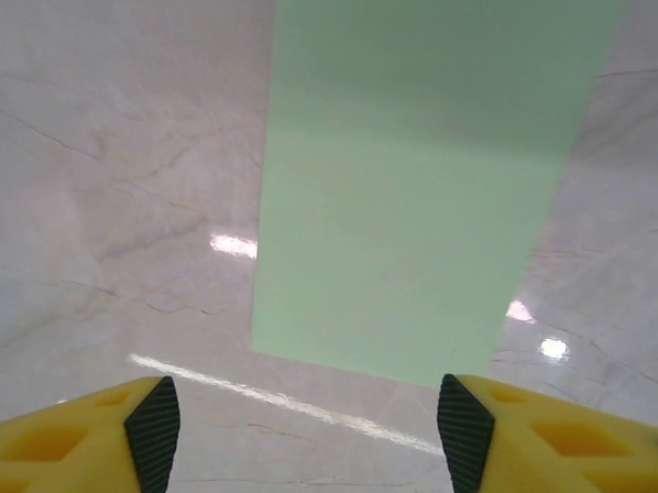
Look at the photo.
(1) From what the wrist cam shows, up or down to be dead-on the sheet @ column 427, row 167?
Solution: Up
(2) State the lateral offset of the sheet @ column 427, row 167 with respect to the gripper tips.
Solution: 1.7 in right
(3) How far away along the pointing direction is the sheet @ column 427, row 167 from the gripper fingertips?
Solution: 3.1 in
